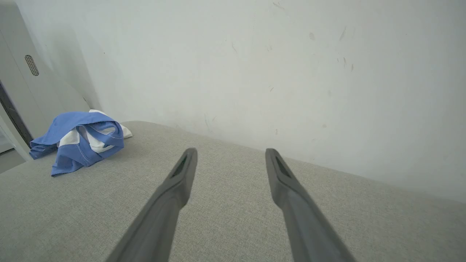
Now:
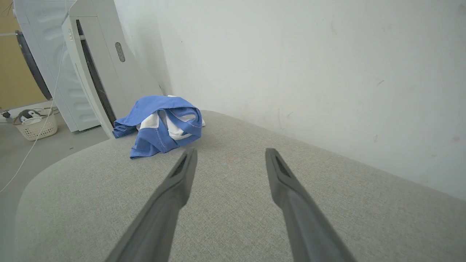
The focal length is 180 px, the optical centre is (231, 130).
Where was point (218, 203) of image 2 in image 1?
[138, 200]
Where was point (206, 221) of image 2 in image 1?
[127, 214]
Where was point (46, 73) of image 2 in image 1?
out of view
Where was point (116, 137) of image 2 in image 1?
[34, 158]
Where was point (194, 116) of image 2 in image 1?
[114, 129]
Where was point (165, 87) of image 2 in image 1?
[91, 99]
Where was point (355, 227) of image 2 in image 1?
[242, 196]
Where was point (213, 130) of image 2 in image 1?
[140, 139]
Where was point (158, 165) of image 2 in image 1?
[82, 178]
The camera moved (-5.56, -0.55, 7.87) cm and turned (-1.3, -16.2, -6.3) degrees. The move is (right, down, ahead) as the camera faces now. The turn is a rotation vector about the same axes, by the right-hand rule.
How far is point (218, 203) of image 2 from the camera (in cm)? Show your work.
In image 1: (138, 200)
Lens distortion: small
With the camera's turn undone = (138, 200) rotated by (1.3, 16.2, 6.3) degrees = (190, 182)
Parallax in x = 190 - 218 = -28 px
Pixels from centre = 190 - 231 = -41 px
Depth = (focal length · move right - pixels from centre · move ahead) / parallax = (180 · (-5.56) - (-41) · 7.87) / (-28) = (-1000.8 - (-322.67)) / (-28) = -678.13 / (-28) = 24.2 cm
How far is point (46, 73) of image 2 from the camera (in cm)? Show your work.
In image 1: out of view, so can't triangulate
Depth ≈ 113.8 cm
